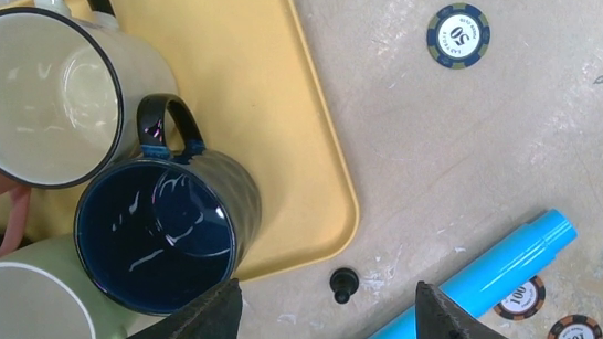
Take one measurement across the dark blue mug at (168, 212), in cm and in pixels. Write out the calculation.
Physical size ≈ 8.4 cm
Opposite edges: (104, 172), (241, 259)
Apparent size = √((241 - 104)² + (259 - 172)²) = 162 px
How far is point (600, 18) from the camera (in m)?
0.30
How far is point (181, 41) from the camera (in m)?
0.31
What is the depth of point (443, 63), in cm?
30.5
